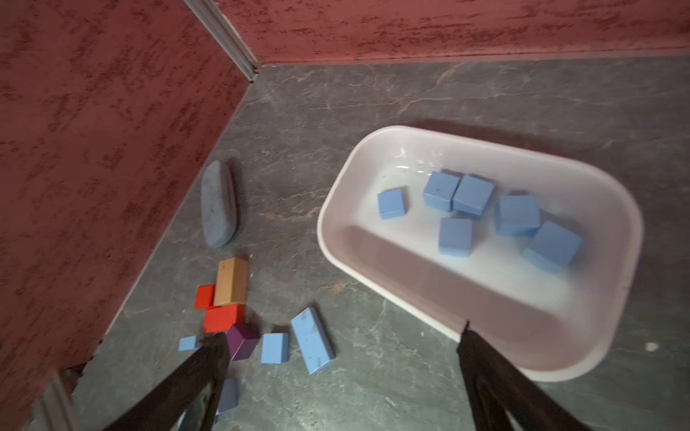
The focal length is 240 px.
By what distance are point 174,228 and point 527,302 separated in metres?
0.569

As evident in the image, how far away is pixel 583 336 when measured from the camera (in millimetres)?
168

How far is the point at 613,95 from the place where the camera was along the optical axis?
0.856ft

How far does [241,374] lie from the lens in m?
0.313

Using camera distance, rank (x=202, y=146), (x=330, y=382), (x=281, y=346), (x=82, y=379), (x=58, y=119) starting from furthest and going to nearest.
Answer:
(x=202, y=146), (x=82, y=379), (x=58, y=119), (x=281, y=346), (x=330, y=382)

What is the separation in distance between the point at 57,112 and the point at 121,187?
139 millimetres

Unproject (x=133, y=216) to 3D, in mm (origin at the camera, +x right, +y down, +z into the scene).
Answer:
(-432, 10, 504)

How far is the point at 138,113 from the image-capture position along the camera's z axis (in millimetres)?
470

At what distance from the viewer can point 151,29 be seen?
1.493ft

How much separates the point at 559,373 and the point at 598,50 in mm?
345

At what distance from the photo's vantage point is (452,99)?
33.9 cm

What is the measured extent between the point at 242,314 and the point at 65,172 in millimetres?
387

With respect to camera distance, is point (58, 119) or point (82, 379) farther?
point (82, 379)

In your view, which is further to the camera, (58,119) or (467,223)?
(58,119)

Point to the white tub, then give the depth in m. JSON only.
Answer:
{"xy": [410, 287], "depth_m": 0.268}

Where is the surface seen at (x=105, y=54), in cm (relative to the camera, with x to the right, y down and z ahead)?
(-40.3, -25.1, 41.4)

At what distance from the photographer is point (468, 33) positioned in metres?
0.343

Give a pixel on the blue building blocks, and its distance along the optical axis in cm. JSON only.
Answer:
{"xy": [474, 196], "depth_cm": 24.8}

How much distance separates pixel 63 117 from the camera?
0.391 metres
